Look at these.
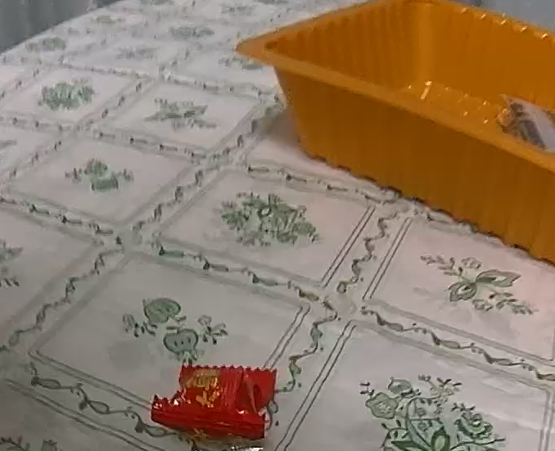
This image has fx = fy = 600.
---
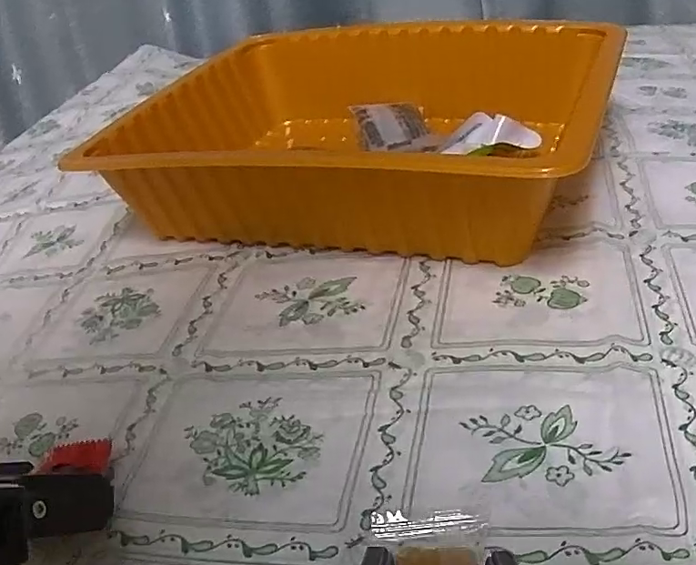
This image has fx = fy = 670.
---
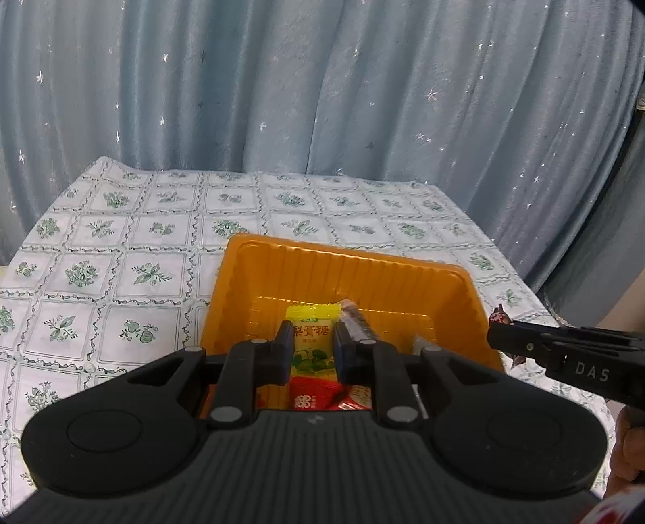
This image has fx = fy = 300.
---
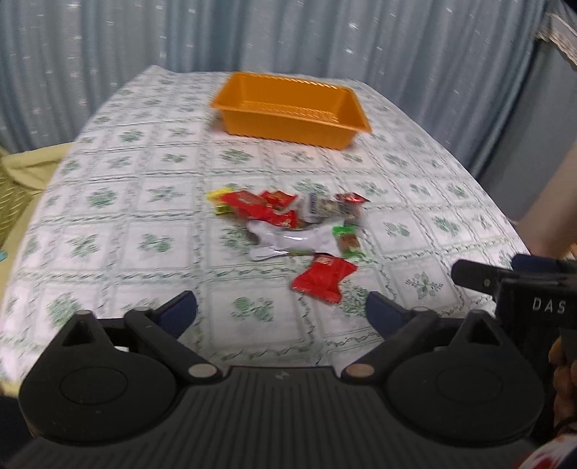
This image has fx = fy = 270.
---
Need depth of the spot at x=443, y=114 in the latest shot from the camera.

1.117 m.

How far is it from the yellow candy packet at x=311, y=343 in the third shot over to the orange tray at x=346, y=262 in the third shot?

0.171 m.

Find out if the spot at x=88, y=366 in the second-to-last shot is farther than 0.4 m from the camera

No.

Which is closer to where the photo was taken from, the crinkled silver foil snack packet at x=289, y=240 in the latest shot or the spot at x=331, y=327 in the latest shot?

The spot at x=331, y=327 in the latest shot.

